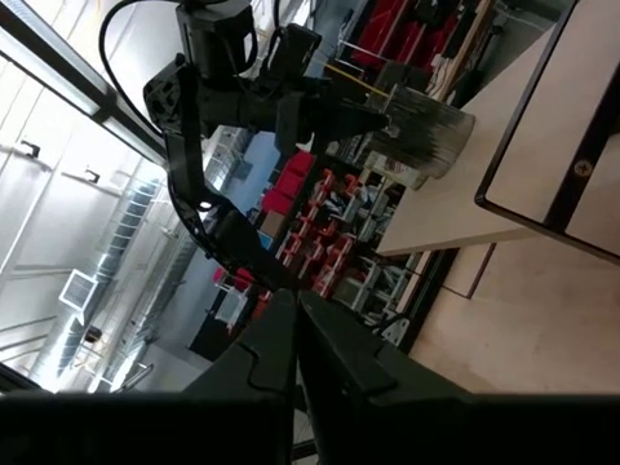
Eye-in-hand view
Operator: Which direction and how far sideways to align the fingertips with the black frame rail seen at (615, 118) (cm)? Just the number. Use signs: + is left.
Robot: -17.8
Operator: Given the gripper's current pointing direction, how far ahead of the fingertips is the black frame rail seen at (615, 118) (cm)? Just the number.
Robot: 12.7
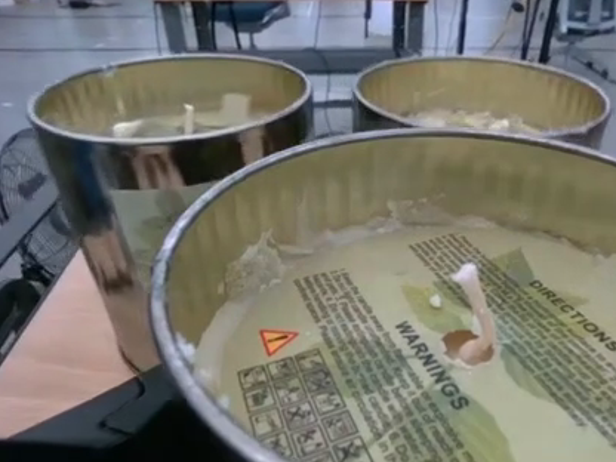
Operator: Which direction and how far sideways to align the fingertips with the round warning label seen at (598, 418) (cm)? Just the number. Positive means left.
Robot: -2.5
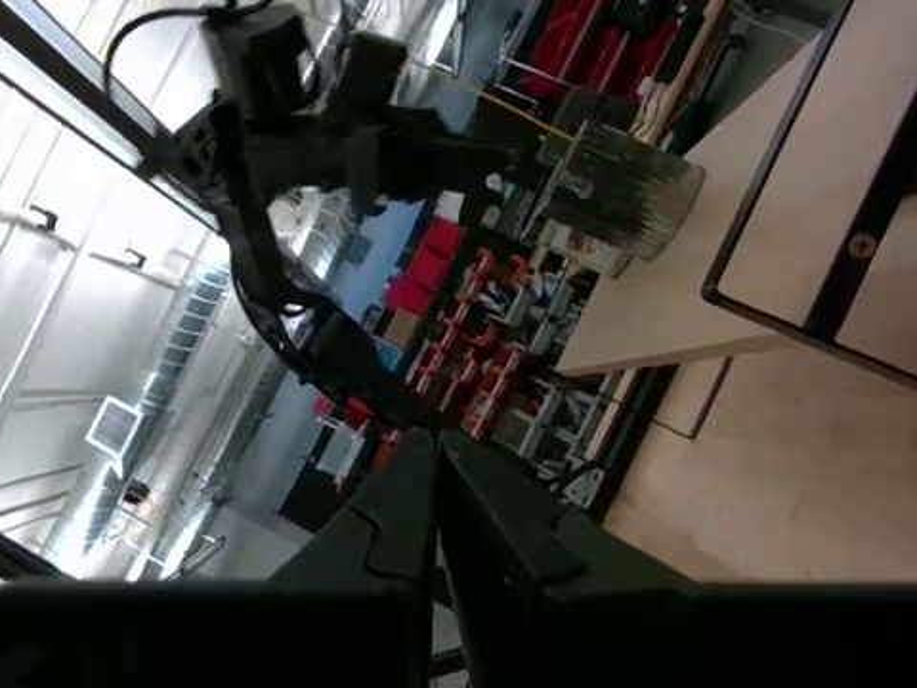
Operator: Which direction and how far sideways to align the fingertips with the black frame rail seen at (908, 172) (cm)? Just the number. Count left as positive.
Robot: -17.7
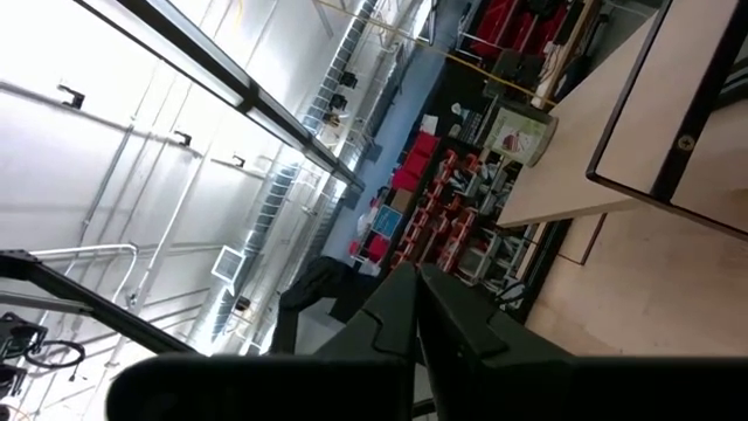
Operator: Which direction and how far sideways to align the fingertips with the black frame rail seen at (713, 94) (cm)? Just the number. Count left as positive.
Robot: -17.9
